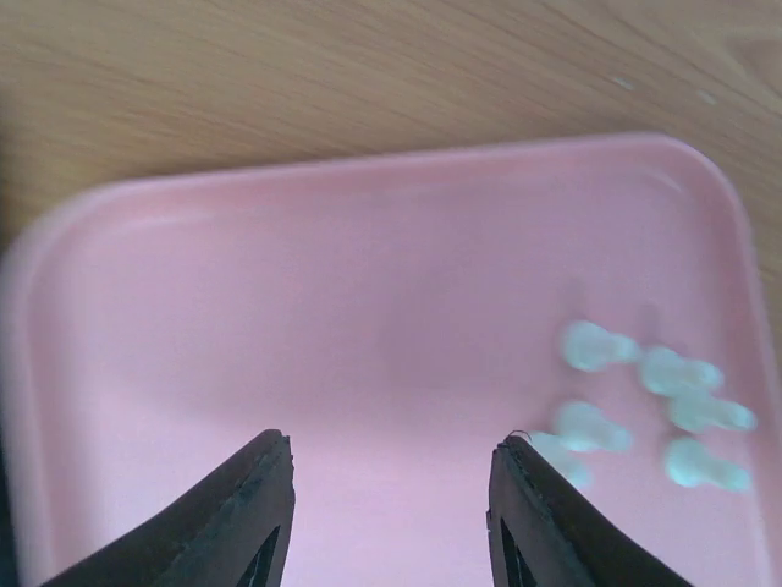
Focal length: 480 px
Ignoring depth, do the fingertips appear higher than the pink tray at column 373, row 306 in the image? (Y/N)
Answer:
N.
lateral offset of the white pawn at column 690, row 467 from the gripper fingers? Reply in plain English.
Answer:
Lining my fingers up with the white pawn at column 690, row 467 takes a sideways move of 9.5cm to the right.
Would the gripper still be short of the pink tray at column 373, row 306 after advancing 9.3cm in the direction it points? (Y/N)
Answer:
N
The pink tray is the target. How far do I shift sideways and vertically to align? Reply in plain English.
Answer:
In its own frame, the gripper should go toward the pink tray by 0.8cm to the left and 0.5cm up.
